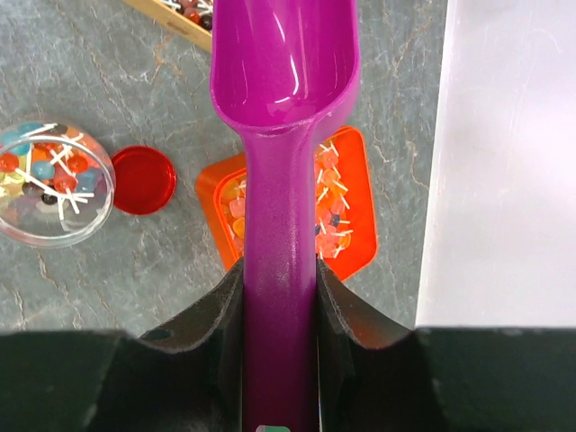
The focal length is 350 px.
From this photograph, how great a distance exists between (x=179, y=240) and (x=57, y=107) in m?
0.163

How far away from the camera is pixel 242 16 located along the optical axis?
15.3 centimetres

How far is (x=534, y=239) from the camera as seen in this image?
0.479 meters

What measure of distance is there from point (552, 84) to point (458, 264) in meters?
0.293

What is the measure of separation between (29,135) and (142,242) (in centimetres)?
14.5

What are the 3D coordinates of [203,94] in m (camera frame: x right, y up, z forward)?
(-0.081, 0.120, 0.344)

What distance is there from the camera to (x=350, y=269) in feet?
1.509

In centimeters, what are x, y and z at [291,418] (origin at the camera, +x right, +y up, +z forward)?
(0.1, -5.7, 9.8)

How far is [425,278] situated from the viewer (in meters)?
0.648

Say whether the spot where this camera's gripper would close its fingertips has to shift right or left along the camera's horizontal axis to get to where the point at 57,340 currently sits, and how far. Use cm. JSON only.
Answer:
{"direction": "left", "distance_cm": 2.0}

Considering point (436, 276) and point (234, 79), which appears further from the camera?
point (436, 276)

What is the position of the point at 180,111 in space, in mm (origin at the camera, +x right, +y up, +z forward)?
(-102, 101, 337)

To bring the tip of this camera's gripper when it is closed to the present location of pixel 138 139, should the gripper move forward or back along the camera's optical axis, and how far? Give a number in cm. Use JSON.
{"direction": "forward", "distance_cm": 17.4}

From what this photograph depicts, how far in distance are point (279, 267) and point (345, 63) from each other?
84 millimetres

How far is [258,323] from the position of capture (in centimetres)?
10.2

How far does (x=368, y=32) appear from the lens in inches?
16.84

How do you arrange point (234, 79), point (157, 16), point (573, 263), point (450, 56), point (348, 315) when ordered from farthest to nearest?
point (450, 56) > point (573, 263) > point (157, 16) > point (234, 79) > point (348, 315)

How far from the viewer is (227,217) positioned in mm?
389

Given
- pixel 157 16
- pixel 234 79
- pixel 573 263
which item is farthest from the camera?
pixel 573 263

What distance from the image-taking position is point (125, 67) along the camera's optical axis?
30.2 centimetres

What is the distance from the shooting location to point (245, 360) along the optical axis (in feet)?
0.332

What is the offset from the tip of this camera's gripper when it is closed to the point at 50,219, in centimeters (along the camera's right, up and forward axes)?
(-17.5, 1.9, 11.3)

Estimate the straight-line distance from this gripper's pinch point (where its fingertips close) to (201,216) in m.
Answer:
0.248

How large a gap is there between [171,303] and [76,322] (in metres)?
0.091

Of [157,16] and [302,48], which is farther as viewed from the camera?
[157,16]

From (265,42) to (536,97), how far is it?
43.6 centimetres
